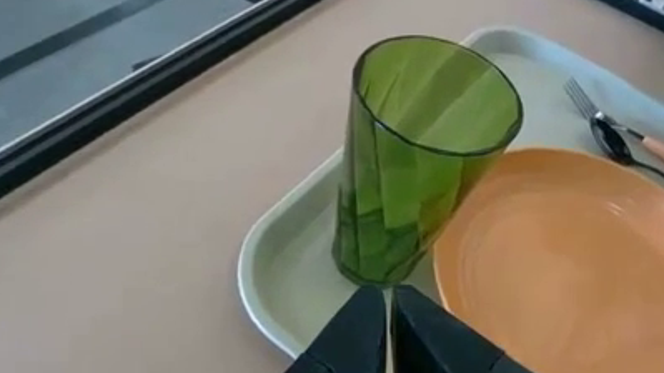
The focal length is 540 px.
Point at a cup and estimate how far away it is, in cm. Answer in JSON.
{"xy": [436, 107], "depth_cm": 34.1}
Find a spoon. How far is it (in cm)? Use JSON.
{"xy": [609, 140], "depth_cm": 57.6}
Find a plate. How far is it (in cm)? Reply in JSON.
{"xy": [588, 273], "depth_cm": 43.7}
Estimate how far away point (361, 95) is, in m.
0.310
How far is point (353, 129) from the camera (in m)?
0.297
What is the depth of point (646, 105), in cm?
61.0
